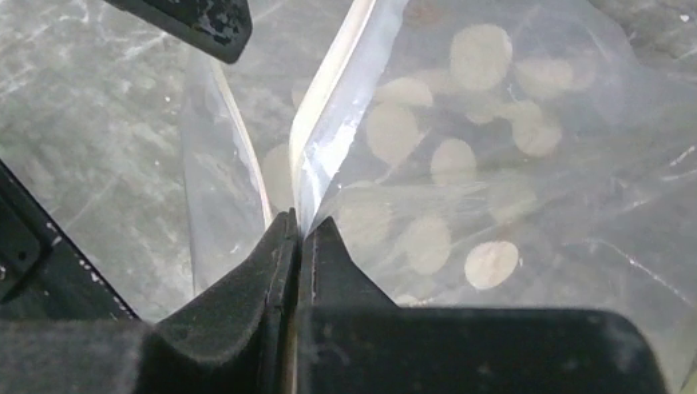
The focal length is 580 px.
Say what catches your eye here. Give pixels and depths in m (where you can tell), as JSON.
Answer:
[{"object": "zip-top bag", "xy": [502, 159], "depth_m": 0.346}, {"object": "zipper", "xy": [343, 60]}]

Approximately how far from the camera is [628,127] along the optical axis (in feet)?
1.097

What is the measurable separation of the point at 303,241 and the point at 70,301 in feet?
1.079

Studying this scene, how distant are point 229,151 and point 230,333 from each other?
317 mm

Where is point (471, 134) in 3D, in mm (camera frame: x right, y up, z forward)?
(74, 38, 350)

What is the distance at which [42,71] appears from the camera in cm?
41.2

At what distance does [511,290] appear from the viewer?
34.5cm

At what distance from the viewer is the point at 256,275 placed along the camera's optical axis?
100mm

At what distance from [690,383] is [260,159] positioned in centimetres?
27.3

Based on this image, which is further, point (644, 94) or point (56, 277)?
point (56, 277)

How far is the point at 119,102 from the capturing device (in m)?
0.399

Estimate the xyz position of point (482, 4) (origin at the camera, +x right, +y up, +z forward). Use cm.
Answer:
(8.2, 11.9, 35.3)

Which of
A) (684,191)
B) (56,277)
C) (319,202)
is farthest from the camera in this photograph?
(56,277)

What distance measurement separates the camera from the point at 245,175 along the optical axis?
382 mm

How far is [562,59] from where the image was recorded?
1.120 feet

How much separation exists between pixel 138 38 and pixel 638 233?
0.346 metres

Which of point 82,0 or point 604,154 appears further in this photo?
point 82,0

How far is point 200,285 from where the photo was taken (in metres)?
0.377
